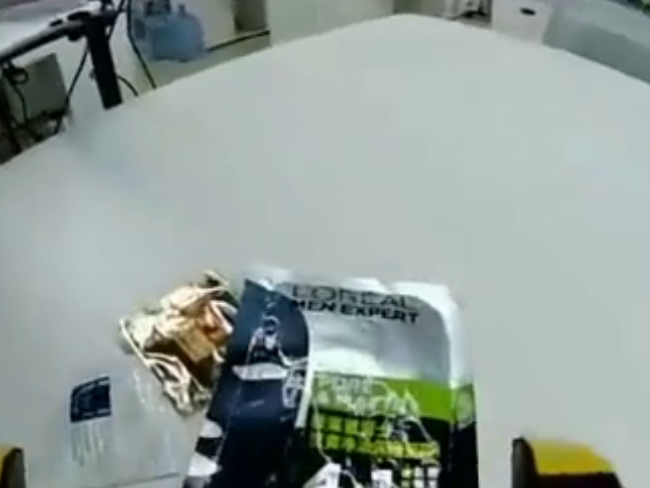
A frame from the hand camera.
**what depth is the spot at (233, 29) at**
The range from the camera to the spot at (233, 29) is 336.4 centimetres.

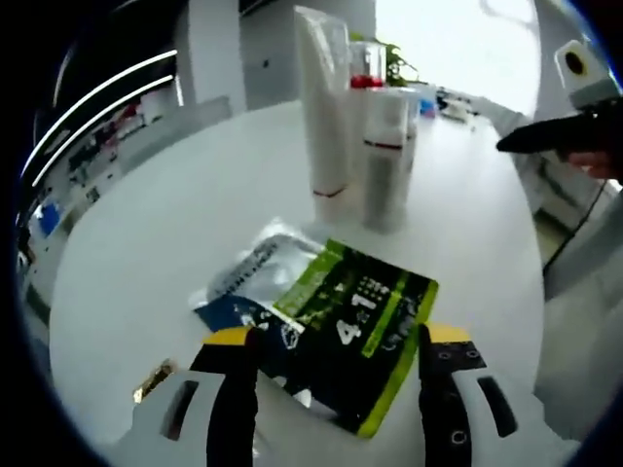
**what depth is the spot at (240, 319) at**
The range from the camera to the spot at (240, 319) is 12.6 centimetres.

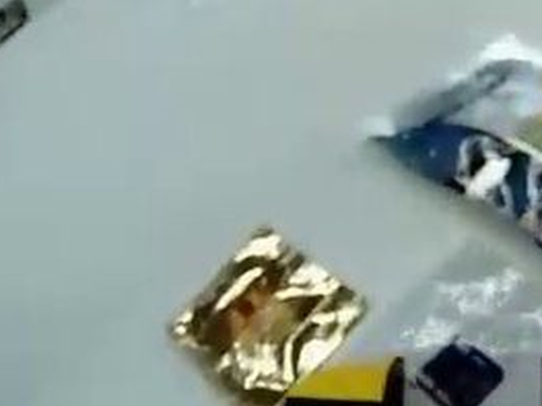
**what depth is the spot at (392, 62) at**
The range from the camera to the spot at (392, 62) is 24.2 centimetres.

